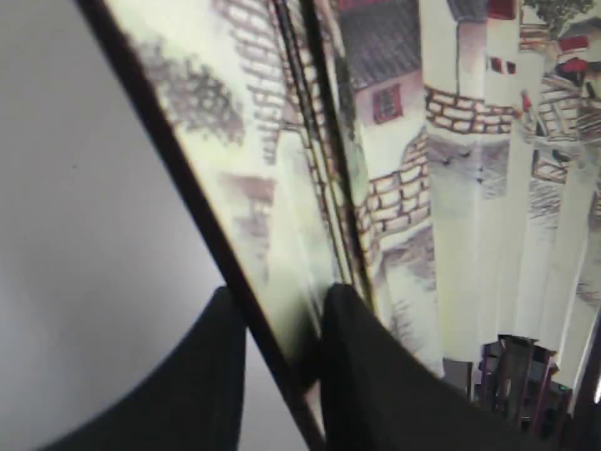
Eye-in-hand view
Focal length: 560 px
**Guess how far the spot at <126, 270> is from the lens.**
The range from the camera to the spot at <126, 270> is 29.5 cm.

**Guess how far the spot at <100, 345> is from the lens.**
The range from the camera to the spot at <100, 345> is 29.1 cm.

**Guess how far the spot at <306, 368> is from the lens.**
The range from the camera to the spot at <306, 368> is 11.4 cm.

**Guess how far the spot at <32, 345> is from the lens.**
The range from the camera to the spot at <32, 345> is 25.5 cm.

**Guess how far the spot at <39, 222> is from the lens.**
The range from the camera to the spot at <39, 222> is 24.3 cm.

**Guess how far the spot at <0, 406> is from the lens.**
The range from the camera to the spot at <0, 406> is 24.8 cm.

